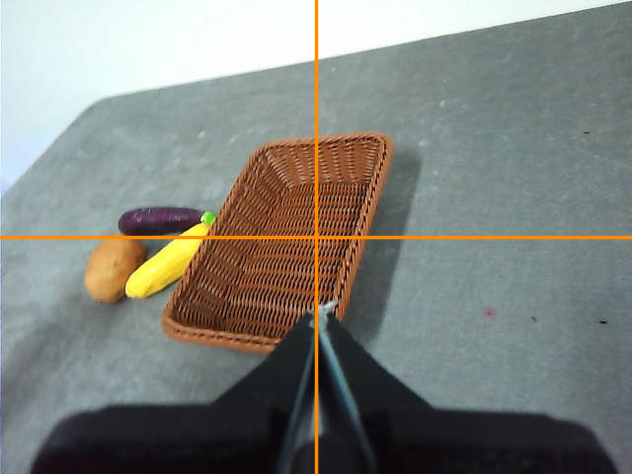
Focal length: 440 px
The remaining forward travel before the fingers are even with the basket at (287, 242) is 15 inches.
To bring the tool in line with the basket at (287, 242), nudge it left.
